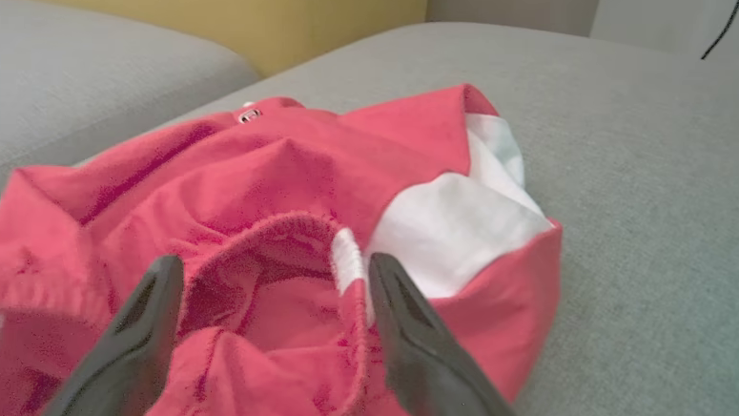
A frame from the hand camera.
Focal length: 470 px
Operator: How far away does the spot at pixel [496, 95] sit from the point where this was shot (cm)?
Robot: 40.6 cm
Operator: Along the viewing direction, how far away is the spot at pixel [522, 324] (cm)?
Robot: 16.2 cm
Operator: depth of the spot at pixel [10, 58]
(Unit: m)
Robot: 0.570 m
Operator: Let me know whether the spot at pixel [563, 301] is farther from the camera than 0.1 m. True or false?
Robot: True
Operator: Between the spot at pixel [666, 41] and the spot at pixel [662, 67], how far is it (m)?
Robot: 0.492 m
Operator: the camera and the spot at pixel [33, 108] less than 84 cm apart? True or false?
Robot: True
